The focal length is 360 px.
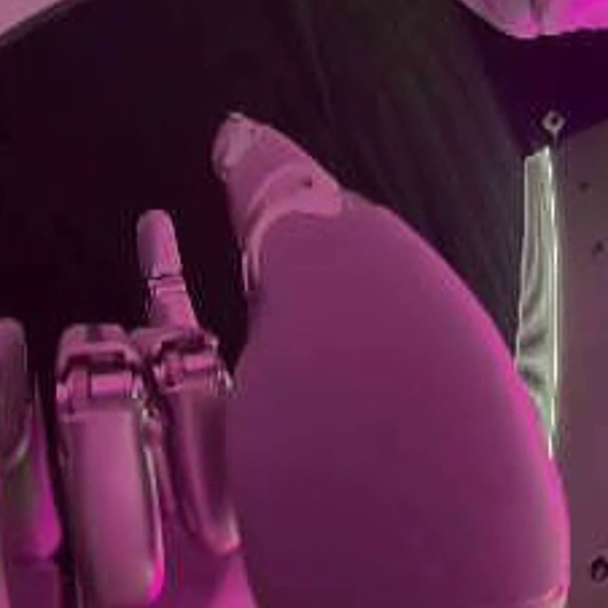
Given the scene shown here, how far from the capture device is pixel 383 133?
1102mm

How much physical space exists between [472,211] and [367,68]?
2.427 feet

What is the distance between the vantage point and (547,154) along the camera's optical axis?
7.437 feet

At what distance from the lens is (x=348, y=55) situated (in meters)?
1.045

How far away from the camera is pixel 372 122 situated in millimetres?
1070

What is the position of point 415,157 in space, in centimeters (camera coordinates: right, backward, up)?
(40.4, -122.9, 41.3)

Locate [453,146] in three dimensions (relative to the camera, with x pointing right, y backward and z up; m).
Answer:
(0.672, -1.491, 0.549)

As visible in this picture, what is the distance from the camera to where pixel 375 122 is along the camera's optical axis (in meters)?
1.082

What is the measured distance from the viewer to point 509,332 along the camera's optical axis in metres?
1.598

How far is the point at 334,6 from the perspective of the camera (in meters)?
1.051

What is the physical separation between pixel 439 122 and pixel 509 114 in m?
1.301

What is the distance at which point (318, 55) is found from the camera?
0.938m

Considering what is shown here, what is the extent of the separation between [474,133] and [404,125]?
789 mm

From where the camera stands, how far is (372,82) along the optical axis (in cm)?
111.3

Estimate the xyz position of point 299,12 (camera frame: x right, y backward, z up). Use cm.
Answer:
(0.4, -90.5, 66.4)
